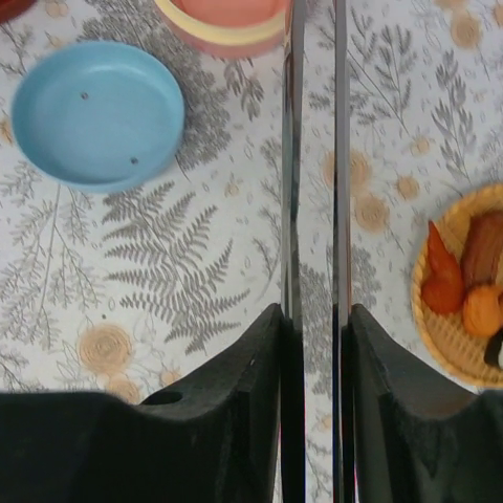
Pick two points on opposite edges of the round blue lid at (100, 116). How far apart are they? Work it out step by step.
Real size ≈ 11.2 cm
Endpoints: (11, 116), (184, 116)
Size in pixels = 184 - 11 = 173 px
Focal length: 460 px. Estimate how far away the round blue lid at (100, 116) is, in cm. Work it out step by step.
Depth = focal length × real size / size in pixels = 460 × 11.2 / 173 = 29.8 cm
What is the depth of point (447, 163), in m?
0.393
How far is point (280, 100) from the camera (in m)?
0.362
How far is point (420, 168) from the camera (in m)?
0.389
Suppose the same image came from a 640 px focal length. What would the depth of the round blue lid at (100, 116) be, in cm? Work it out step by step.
Depth = focal length × real size / size in pixels = 640 × 11.2 / 173 = 41.4 cm
